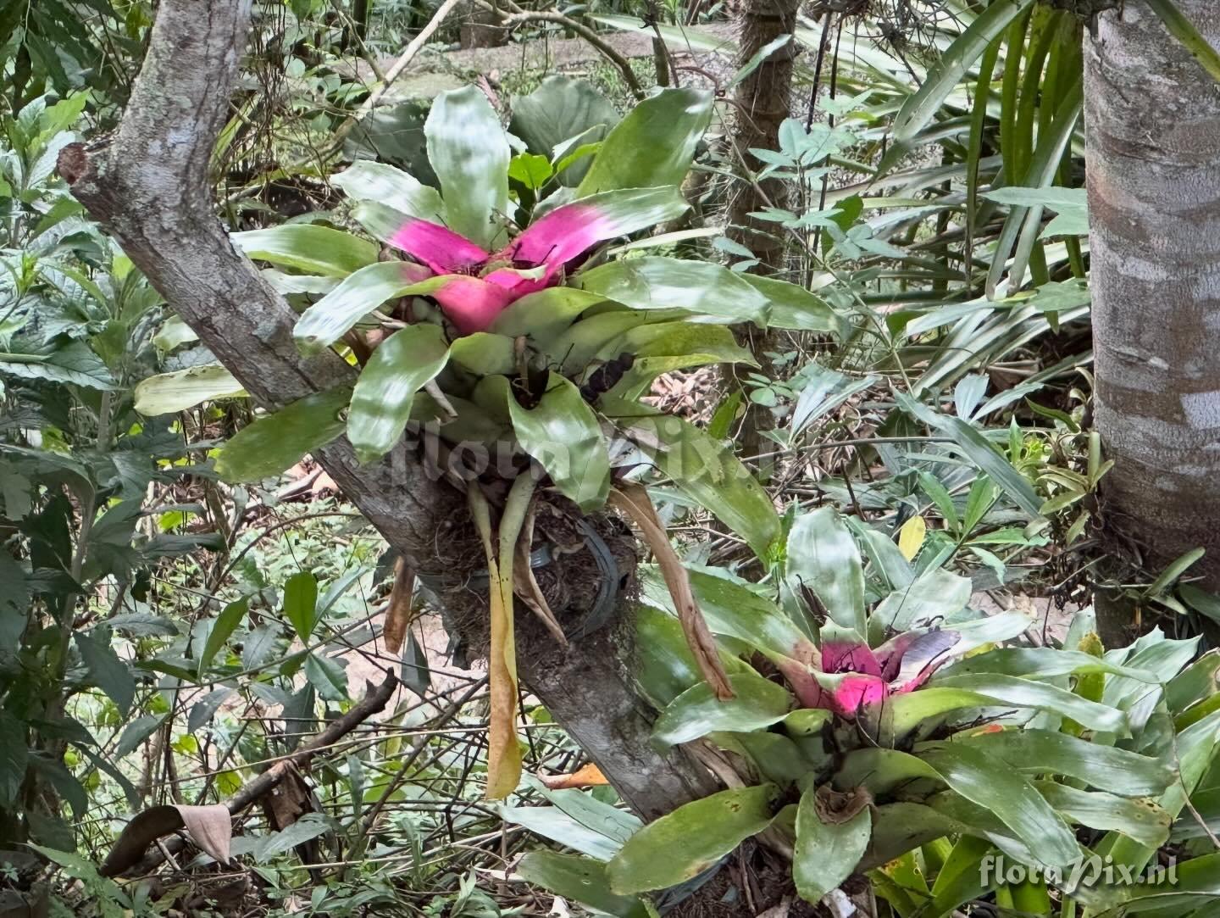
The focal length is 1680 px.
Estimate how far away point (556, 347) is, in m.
1.605
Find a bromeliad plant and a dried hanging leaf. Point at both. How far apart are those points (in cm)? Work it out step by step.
Bromeliad plant: at (524, 329), depth ≈ 157.9 cm
Dried hanging leaf: at (501, 637), depth ≈ 152.8 cm
Difference across the image ≈ 28.6 cm
Depth difference = 157.9 - 152.8 = 5.1 cm
Straight-line distance = √(difference across the image² + depth difference²) = √(28.6² + 5.1²) = 29.1 cm
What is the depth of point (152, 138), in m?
1.378
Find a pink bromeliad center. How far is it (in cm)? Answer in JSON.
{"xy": [504, 266], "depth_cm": 157.7}
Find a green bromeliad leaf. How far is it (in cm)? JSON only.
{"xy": [1000, 698], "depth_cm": 166.9}
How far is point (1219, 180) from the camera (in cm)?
221.7
